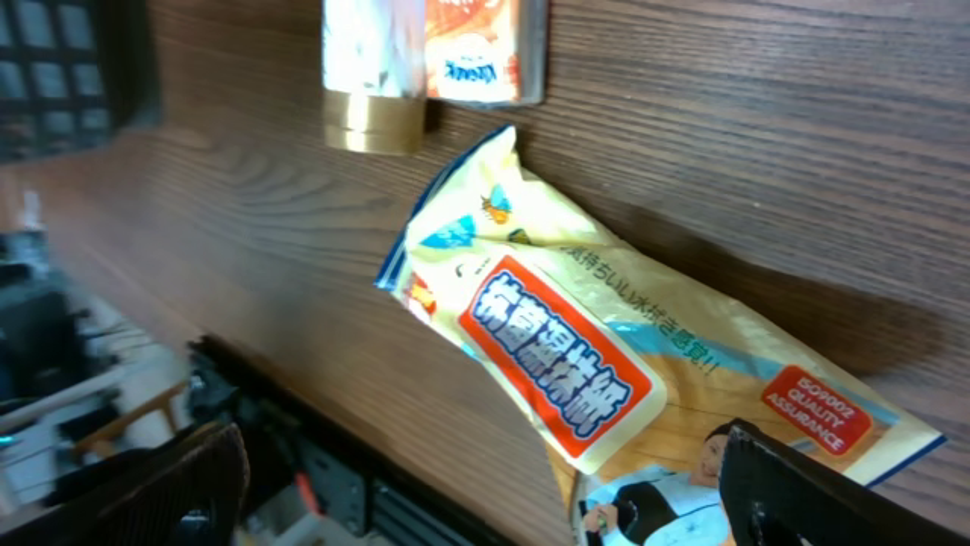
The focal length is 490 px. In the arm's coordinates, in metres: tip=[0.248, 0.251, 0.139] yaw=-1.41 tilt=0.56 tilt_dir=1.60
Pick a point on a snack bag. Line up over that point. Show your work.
Snack bag: pixel (628, 355)
Spot straight below the gripper: (651, 265)
Offset right in the picture: about 0.001 m
Offset up in the picture: about -0.030 m
Picture right, in the arm's axes = (cos(yaw), sin(yaw)) = (cos(-1.41), sin(-1.41)) = (0.160, -0.987)
Picture up, in the arm's axes = (-sin(yaw), cos(yaw)) = (0.987, 0.160)
Move = offset right * picture right + offset up * picture up = 0.001 * (0.160, -0.987) + (-0.030) * (0.987, 0.160) = (-0.029, -0.006) m
New position = tip + move = (0.248, 0.251) + (-0.029, -0.006) = (0.219, 0.245) m
Length of the move = sqrt((-0.029)^2 + (-0.006)^2) = 0.030 m
Lined up before moving (within 0.02 m)? 0.030 >= 0.02, so no
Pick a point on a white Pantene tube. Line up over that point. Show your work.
White Pantene tube: pixel (375, 78)
Spot straight below the gripper: (651, 265)
Offset right in the picture: about -0.116 m
Offset up in the picture: about 0.070 m
Picture right, in the arm's axes = (cos(yaw), sin(yaw)) = (cos(-1.41), sin(-1.41)) = (0.160, -0.987)
Picture up, in the arm's axes = (-sin(yaw), cos(yaw)) = (0.987, 0.160)
Move = offset right * picture right + offset up * picture up = -0.116 * (0.160, -0.987) + 0.070 * (0.987, 0.160) = (0.051, 0.126) m
New position = tip + move = (0.248, 0.251) + (0.051, 0.126) = (0.299, 0.377) m
Length of the move = sqrt(0.051^2 + 0.126^2) = 0.136 m
Lined up before moving (within 0.02 m)? 0.136 >= 0.02, so no
